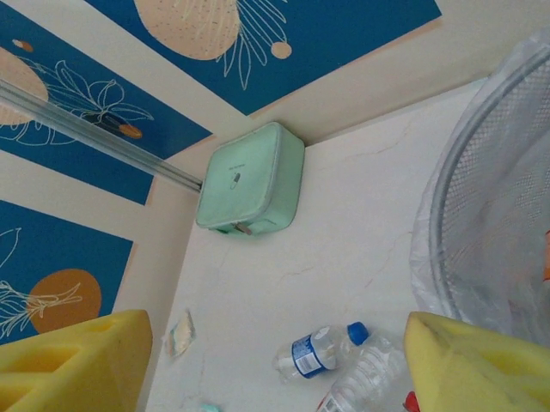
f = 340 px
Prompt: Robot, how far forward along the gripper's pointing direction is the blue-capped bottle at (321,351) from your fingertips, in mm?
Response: 272 millimetres.

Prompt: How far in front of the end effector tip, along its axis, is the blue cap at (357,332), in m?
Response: 0.278 metres.

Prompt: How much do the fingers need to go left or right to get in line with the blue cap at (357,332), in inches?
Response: Right 4.6 inches.

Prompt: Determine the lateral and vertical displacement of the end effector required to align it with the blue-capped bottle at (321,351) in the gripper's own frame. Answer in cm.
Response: Right 6.6 centimetres, down 33.5 centimetres.

